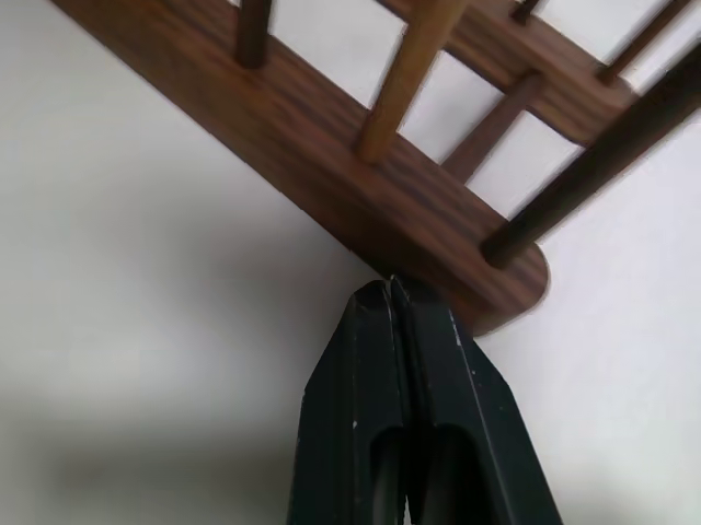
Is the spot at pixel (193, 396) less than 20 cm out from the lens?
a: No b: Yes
b: Yes
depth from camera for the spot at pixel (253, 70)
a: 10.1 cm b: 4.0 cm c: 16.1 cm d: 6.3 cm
a: 10.1 cm
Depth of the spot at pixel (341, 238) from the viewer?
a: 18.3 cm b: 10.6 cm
b: 10.6 cm
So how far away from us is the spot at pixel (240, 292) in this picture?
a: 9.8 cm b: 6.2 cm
a: 9.8 cm
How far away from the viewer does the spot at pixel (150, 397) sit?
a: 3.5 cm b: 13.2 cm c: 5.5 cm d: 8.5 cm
d: 8.5 cm
